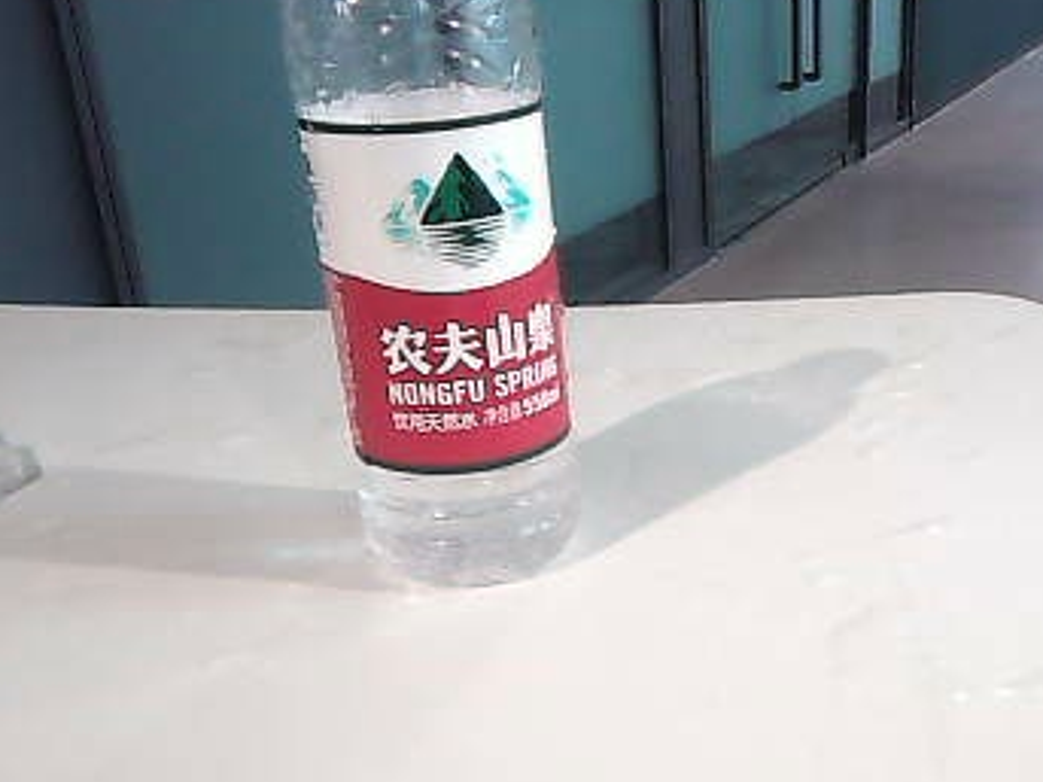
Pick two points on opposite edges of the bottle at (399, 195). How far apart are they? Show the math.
Real span ≈ 5.9 cm
Endpoints: (315, 207), (544, 177)
Span in the image = √((544 - 315)² + (207 - 177)²) = 231 px
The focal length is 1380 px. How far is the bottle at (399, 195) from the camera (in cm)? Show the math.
Distance from the camera = focal length × real span / span in the image = 1380 × 5.9 / 231 = 35.2 cm
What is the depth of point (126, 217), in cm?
209.6
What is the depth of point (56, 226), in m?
1.988
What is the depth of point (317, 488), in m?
0.470
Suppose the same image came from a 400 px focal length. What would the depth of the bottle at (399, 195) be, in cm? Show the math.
Distance from the camera = focal length × real span / span in the image = 400 × 5.9 / 231 = 10.2 cm
